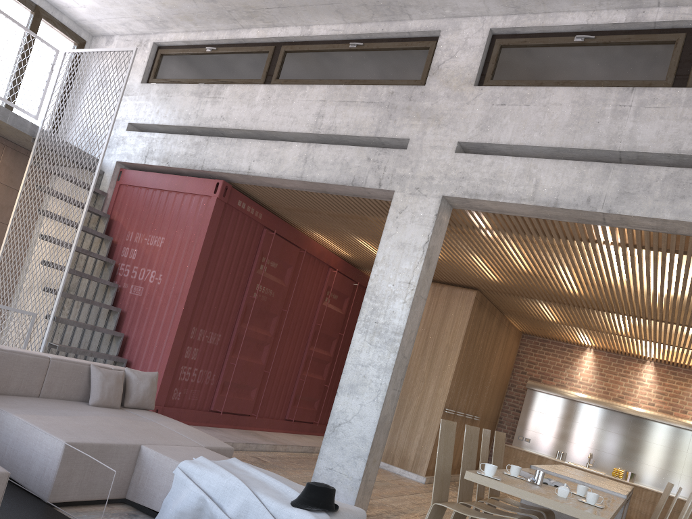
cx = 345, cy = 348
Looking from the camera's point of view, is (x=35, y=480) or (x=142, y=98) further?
(x=142, y=98)

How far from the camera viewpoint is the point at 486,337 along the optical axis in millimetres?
10654

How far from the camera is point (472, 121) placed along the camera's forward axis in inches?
227

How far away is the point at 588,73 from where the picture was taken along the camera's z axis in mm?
5436

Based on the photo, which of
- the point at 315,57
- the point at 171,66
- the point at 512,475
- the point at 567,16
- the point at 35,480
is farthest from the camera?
the point at 171,66

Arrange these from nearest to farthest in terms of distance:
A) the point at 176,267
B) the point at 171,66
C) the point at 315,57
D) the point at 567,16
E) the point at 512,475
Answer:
the point at 512,475
the point at 567,16
the point at 315,57
the point at 176,267
the point at 171,66

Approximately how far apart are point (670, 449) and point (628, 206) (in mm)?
7701

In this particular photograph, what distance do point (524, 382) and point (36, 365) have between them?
10.4 m

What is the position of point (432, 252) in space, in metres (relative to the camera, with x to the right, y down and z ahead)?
(0.86, -0.96, 5.90)

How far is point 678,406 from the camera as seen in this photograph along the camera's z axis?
451 inches

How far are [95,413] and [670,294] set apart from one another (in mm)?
6263

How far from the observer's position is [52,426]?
154 inches

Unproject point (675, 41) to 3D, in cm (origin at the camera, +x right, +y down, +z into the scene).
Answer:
(285, -266, 513)

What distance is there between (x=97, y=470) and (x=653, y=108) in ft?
17.1

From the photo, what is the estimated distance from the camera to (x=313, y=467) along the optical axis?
7.91 m

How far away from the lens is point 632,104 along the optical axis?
510 centimetres

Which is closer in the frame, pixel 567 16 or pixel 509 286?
pixel 567 16

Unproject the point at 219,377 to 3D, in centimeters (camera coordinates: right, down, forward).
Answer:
(-174, 39, 814)

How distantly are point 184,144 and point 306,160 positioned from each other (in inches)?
76.9

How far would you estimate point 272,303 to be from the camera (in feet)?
28.5

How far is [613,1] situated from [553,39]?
57 centimetres

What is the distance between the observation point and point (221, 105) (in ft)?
24.3

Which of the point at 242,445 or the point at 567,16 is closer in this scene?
the point at 567,16
